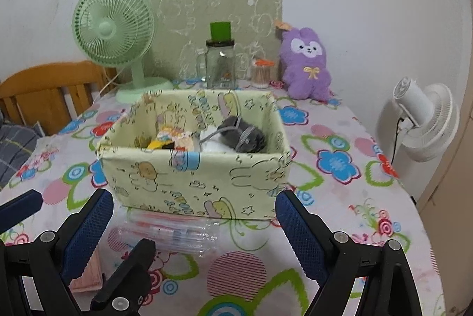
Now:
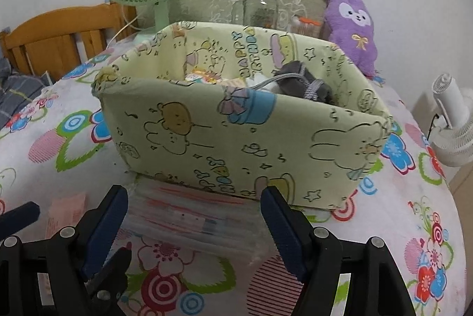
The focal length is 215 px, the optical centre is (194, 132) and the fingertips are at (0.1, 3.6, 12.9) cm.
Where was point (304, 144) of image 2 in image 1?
[227, 178]
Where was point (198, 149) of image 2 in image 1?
[163, 187]
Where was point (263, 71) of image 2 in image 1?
[215, 123]
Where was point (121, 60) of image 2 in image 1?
[110, 132]
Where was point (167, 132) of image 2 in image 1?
[143, 178]
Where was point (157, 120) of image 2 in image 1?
[136, 172]
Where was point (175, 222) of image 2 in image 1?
[155, 235]
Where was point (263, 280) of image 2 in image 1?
[218, 270]
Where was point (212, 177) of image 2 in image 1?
[176, 204]
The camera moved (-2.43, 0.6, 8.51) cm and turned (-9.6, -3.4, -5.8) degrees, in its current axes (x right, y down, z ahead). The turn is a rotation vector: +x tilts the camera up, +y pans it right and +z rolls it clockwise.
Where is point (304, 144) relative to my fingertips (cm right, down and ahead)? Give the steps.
In image 1: (227, 178)
Lens distortion: too large to triangulate
Estimated depth ≈ 11.1 cm
Right of the camera ≈ 6.3 cm
Down from the camera ≈ 0.7 cm
Offset = (right, down, depth) - fingertips = (6.3, 0.7, 11.1) - (0.1, 3.6, 12.9) = (6.2, -2.9, -1.8) cm
Between the fingers? no
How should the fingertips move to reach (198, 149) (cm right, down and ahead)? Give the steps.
In image 1: (163, 187)
Lens distortion: small
Corrected for the turn = (163, 187) rotated by (9.6, 3.4, 5.8) degrees = (173, 147)
Parallax in x = 173 - 198 = -25 px
Pixels from centre = 173 - 194 = -21 px
Depth = (focal length × move right - pixels from centre × move ahead) / parallax = (215 × (-2.43) - (-21) × 8.51) / (-25) = (-522.45 - (-178.71)) / (-25) = -343.74 / (-25) = 13.7 cm
Right of the camera = (x - centre x) × depth / focal length = (198 - 194) × 13.7 / 215 = 0.3 cm
Down from the camera = (y - centre y) × depth / focal length = (149 - 132) × 13.7 / 215 = 1.1 cm
Offset = (right, down, depth) - fingertips = (0.3, 1.1, 13.7) - (0.1, 3.6, 12.9) = (0.2, -2.5, 0.8) cm
Between the fingers? no
